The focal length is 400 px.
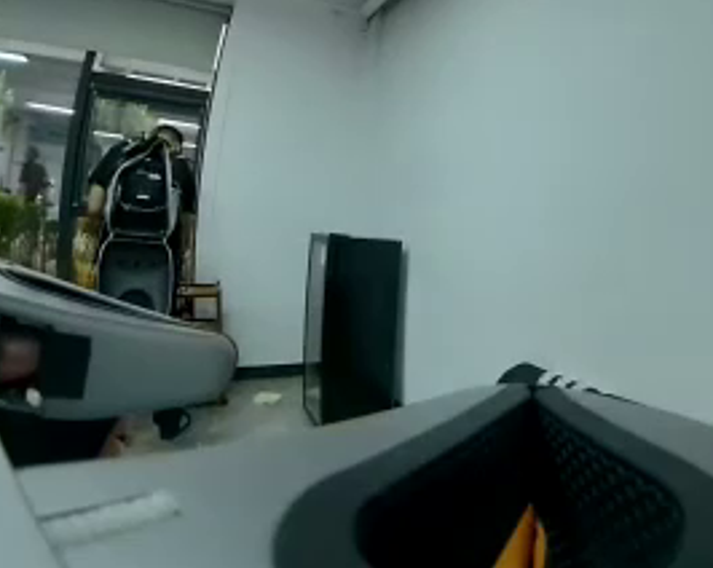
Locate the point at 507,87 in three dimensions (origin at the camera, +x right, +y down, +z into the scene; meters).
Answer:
(0.548, -0.774, 1.400)

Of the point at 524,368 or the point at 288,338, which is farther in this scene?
the point at 288,338

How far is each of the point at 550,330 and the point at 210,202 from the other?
7.588ft

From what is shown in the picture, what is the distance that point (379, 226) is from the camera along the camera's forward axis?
2619 mm

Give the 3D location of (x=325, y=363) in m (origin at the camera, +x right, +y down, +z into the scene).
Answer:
(-0.158, 0.388, 2.162)

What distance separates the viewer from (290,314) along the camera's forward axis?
117.61 inches

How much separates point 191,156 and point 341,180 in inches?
42.30

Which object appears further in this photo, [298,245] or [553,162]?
[298,245]

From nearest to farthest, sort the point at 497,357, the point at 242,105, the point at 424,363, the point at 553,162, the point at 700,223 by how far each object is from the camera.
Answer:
the point at 700,223 < the point at 553,162 < the point at 497,357 < the point at 424,363 < the point at 242,105

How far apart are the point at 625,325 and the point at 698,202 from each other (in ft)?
1.330

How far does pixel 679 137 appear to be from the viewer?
2.428 feet

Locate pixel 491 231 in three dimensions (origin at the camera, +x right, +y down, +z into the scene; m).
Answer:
(0.511, -0.196, 1.522)

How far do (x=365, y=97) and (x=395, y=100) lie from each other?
564 mm

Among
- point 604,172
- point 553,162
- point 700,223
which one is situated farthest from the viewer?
point 553,162

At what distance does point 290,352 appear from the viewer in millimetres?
3022

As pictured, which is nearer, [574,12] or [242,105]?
[574,12]

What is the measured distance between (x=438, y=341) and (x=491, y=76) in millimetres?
1240

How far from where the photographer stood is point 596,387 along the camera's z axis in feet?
3.502

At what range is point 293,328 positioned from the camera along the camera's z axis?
9.851 feet

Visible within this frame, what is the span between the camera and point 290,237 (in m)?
2.920

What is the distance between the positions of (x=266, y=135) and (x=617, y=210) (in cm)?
242.6

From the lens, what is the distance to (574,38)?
1050 millimetres

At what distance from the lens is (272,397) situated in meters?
2.713
